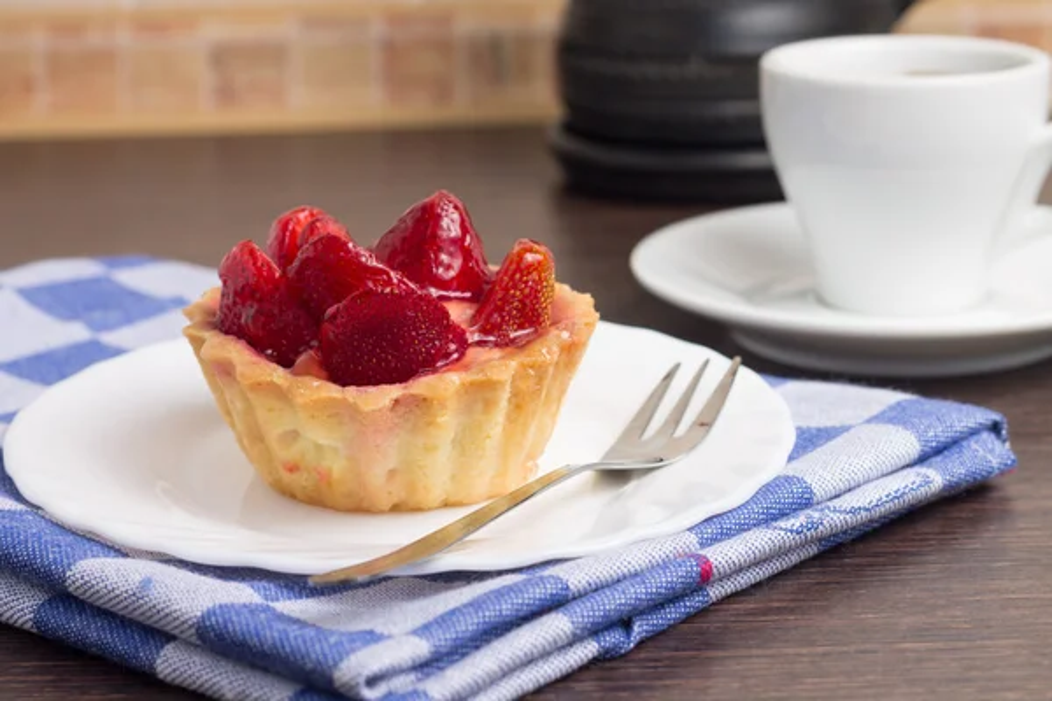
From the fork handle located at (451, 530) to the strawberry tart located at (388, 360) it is 5 cm.
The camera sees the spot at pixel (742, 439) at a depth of 56 cm.
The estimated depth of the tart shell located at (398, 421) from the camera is 55 cm.
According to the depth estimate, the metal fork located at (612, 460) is 56 cm from the camera.
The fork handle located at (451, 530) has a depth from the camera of 51 cm.
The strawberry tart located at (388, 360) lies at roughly 55 cm from the camera.
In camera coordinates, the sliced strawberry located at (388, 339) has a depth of 54 cm.
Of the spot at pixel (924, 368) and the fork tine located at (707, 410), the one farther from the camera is the spot at pixel (924, 368).
